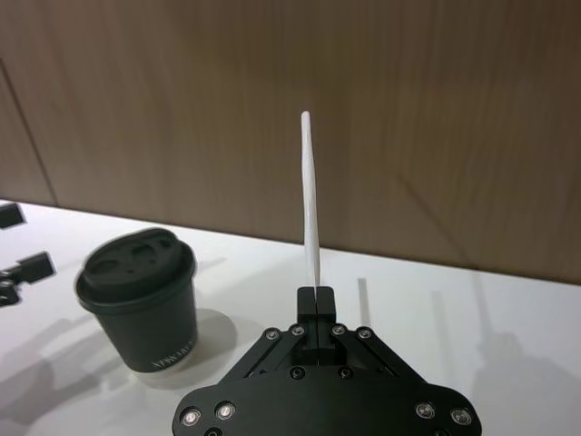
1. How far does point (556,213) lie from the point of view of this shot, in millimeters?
344 mm.
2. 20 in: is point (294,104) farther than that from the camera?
No.
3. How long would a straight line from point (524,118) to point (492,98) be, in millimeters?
33 mm.
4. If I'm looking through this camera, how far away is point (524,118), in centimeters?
31.5 cm.
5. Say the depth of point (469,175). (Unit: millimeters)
357 mm.
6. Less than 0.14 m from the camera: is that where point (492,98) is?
No.
